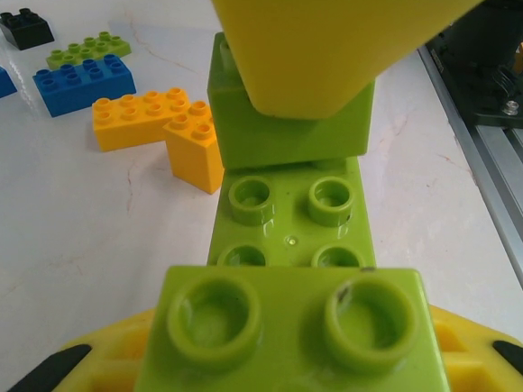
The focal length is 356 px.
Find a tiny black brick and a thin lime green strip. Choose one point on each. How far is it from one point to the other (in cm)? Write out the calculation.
Tiny black brick: at (24, 27), depth ≈ 31.8 cm
Thin lime green strip: at (87, 48), depth ≈ 31.1 cm
Gap across the image ≈ 6.4 cm
Depth gap = 31.8 − 31.1 = 0.7 cm
Total distance = √(gap across the image² + depth gap²) = √(6.4² + 0.7²) = 6.4 cm
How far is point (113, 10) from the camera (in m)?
0.40
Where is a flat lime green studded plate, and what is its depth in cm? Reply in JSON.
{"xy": [289, 220], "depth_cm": 7.1}
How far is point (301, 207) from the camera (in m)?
0.07
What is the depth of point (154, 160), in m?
0.23
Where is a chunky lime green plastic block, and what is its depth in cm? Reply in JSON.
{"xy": [289, 324], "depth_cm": 4.8}
